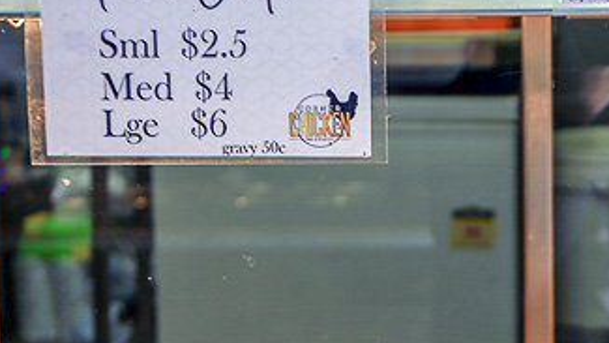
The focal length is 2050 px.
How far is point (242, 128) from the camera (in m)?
1.353
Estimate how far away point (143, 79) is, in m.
1.356
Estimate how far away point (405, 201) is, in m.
1.787
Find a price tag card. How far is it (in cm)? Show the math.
Position in the image: (205, 32)
Edges: (44, 29), (366, 32)
Span in pixels = sqrt((366 - 44)^2 + (32 - 29)^2) = 322 px
Real span ≈ 21.3 cm
Depth = focal length * real span / span in pixels = 2050 * 21.3 / 322 = 135.6 cm
